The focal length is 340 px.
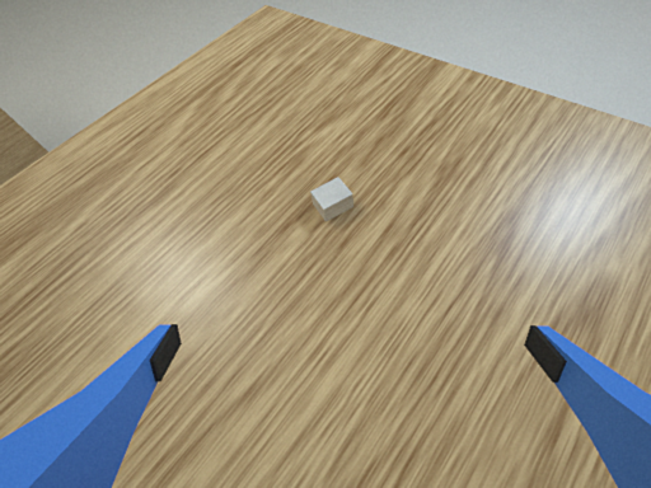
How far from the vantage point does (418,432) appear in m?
0.195

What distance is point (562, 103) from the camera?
315 millimetres

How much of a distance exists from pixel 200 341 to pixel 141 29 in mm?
2152

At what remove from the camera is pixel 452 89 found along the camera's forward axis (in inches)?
13.42

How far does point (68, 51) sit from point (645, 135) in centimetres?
235.6

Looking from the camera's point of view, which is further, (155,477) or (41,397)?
(41,397)

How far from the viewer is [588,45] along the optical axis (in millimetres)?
1340

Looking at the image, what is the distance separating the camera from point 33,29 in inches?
76.19

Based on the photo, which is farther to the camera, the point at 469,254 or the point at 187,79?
the point at 187,79

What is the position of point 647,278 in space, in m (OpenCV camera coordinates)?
(0.212, 0.023, 0.225)

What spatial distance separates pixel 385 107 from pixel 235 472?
321 millimetres

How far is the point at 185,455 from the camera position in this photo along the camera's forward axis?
0.662 feet

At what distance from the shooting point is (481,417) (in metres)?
0.195

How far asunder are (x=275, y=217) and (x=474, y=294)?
0.162 meters

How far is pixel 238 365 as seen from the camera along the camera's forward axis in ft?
0.739

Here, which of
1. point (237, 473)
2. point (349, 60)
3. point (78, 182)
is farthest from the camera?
point (349, 60)

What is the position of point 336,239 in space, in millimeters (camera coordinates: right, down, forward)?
(8, -3, 267)
